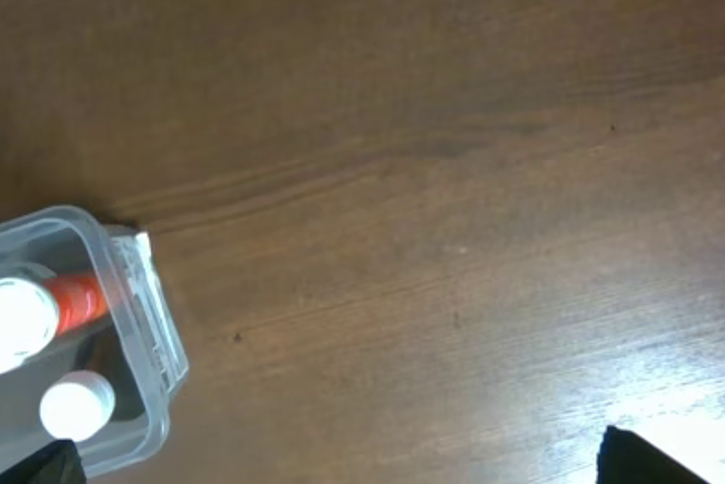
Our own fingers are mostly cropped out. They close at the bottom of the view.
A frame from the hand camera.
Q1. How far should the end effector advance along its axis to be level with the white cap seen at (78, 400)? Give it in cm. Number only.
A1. 15.6

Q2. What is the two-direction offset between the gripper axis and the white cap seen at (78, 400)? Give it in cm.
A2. 11.4 left and 11.0 down

